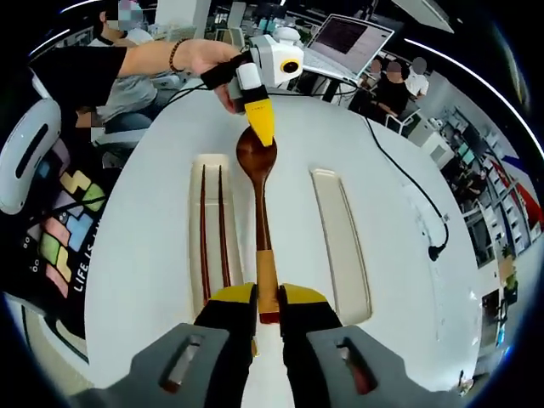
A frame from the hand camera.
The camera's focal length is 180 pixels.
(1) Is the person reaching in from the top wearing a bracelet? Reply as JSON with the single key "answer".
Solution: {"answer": "yes"}
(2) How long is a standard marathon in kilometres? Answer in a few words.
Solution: About 42.2 kilometres
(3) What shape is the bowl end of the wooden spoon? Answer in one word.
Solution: Oval
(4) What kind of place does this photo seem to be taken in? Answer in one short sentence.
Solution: It looks like a busy indoor office or lab.
(5) Point (289,145) is how far from the camera (millimetres)?
Solution: 312
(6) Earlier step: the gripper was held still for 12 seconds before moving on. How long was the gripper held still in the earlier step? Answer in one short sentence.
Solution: It was held still for 12 seconds.
(7) between the spot seen at (144,255) and the empty cream tray seen at (340,238) which is further from camera
Solution: empty cream tray
